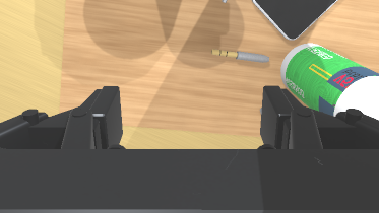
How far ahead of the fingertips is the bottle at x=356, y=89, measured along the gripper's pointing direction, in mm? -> About 138 mm, forward only.
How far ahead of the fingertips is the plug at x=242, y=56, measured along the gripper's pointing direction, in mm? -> About 252 mm, forward only.
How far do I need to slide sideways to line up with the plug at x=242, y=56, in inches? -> That's 2 in to the right.
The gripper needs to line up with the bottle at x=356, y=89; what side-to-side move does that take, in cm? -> For the bottle at x=356, y=89: 14 cm to the right.
